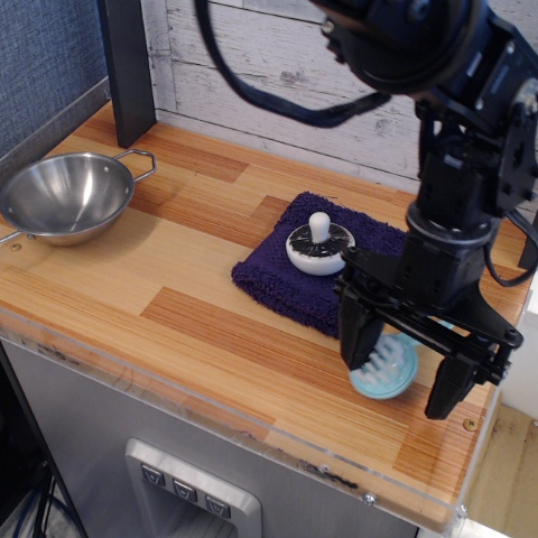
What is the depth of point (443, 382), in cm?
34.8
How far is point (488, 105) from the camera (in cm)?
25.7
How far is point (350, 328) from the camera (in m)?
0.379
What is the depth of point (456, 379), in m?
0.341
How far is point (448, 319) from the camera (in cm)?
33.5
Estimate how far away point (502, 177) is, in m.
0.289
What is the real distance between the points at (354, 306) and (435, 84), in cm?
16.9
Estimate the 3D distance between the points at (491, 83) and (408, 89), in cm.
4.7
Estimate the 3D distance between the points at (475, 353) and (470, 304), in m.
0.025
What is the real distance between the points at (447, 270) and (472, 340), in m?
0.042
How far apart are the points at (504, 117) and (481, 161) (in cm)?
3.0
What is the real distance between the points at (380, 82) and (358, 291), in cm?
15.9
